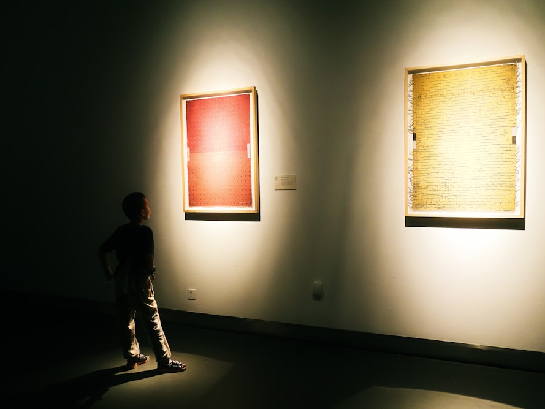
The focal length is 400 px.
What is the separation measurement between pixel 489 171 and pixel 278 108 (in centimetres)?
153

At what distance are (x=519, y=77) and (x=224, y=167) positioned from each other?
83.0 inches

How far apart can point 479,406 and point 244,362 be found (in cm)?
143

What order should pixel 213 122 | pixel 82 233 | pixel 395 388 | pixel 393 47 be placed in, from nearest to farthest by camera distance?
pixel 395 388 < pixel 393 47 < pixel 213 122 < pixel 82 233

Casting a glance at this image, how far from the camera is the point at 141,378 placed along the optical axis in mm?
2544

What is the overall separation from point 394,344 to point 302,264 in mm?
859

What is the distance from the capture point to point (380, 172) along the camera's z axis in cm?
278

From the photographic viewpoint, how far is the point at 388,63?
2.73 meters

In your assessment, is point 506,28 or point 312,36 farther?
point 312,36

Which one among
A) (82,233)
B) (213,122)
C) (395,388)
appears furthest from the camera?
(82,233)

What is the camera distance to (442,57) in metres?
2.60

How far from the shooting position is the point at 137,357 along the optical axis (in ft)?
8.91

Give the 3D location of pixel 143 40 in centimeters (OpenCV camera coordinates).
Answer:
(-113, -144, 353)

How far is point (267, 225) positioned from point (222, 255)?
480 mm

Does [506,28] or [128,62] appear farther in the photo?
[128,62]

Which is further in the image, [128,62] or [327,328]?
[128,62]

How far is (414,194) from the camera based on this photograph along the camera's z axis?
2.67 m

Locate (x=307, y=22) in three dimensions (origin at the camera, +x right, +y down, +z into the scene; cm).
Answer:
(26, -134, 295)

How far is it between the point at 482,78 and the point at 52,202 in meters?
3.98

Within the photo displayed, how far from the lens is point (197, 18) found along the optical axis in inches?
130

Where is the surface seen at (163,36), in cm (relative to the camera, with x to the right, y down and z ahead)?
(-93, -144, 345)

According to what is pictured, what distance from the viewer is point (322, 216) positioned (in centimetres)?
296

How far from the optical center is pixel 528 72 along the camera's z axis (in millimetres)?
2405
